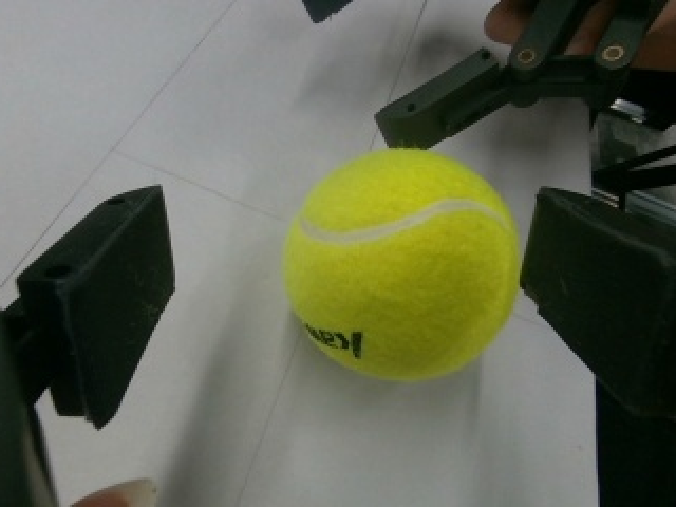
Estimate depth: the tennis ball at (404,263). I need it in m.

approx. 0.105 meters

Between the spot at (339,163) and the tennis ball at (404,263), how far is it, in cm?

approx. 10.3 centimeters

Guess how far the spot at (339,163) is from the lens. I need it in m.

approx. 0.198 meters

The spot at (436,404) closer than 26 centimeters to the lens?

yep

